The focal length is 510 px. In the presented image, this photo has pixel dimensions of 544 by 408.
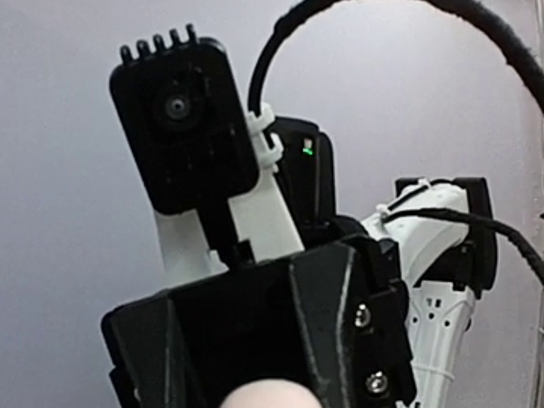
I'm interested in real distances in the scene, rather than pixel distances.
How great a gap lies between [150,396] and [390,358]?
0.084 m

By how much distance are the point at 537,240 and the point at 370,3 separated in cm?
38.7

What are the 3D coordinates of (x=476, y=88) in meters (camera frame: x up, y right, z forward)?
(0.157, 0.269, 0.630)

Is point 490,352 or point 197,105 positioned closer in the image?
point 197,105

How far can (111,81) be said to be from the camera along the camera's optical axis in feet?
0.450

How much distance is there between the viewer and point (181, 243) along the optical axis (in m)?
0.176

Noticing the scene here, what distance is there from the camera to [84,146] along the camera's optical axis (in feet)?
2.201

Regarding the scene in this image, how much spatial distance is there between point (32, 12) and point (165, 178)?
2.232 feet

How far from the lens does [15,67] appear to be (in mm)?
677

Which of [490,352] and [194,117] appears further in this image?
[490,352]

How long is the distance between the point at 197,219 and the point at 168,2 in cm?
57.7

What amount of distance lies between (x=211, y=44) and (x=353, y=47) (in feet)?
1.780

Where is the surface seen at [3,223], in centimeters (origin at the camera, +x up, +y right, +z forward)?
(-2.1, -39.6, 68.2)

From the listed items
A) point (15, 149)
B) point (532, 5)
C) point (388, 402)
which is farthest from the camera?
point (15, 149)

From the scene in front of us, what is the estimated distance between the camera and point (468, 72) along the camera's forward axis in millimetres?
631

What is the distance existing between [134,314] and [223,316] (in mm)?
28

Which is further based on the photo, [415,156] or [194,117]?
[415,156]

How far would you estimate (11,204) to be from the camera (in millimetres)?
681

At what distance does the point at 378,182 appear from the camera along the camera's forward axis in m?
0.644

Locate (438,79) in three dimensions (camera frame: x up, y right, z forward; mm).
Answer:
(166, 217, 635)

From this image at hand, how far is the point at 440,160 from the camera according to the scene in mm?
638

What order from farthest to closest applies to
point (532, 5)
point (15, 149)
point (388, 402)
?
point (15, 149) > point (532, 5) > point (388, 402)

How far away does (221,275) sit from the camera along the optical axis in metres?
0.160
